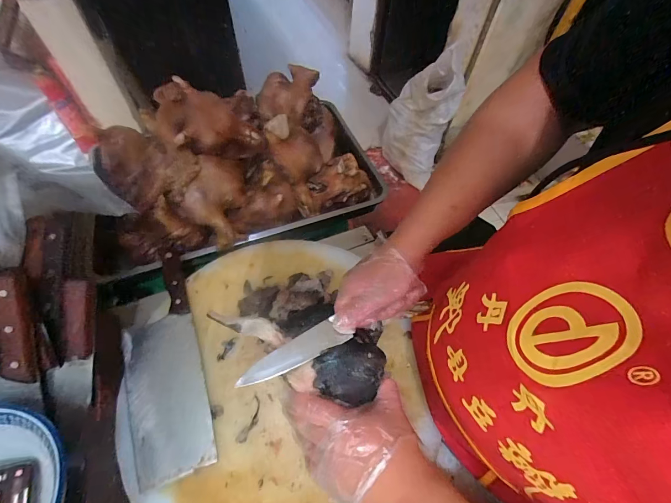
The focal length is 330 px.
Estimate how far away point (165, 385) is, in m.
0.470
